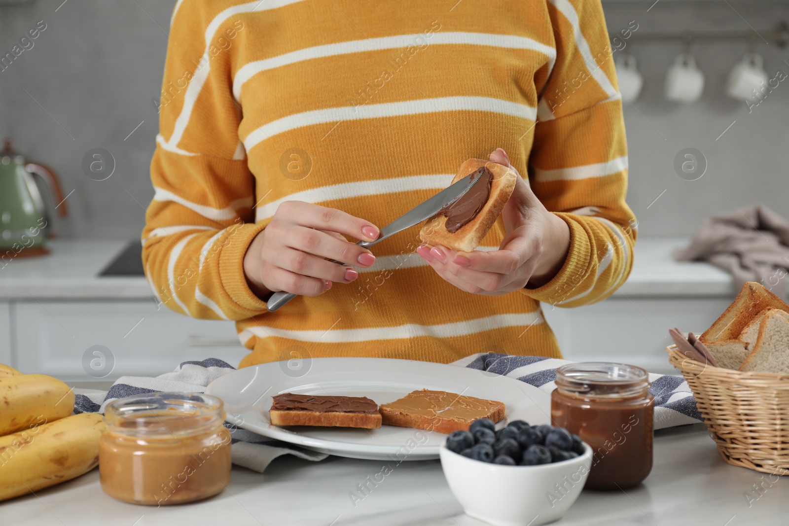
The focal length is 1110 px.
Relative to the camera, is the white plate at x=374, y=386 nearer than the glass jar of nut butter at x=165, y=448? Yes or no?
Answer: no
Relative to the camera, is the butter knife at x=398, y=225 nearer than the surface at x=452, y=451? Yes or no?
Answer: no
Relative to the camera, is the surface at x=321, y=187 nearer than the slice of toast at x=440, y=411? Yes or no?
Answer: no
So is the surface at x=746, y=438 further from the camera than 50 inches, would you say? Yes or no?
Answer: no
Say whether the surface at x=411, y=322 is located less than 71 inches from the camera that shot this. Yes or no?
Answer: yes
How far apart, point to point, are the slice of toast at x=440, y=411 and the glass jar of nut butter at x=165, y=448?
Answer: 208 millimetres
